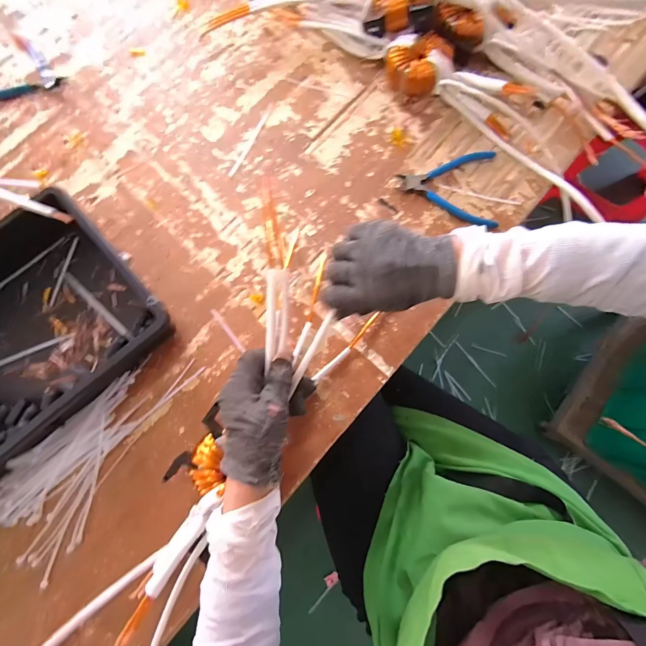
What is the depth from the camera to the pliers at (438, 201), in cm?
45.3
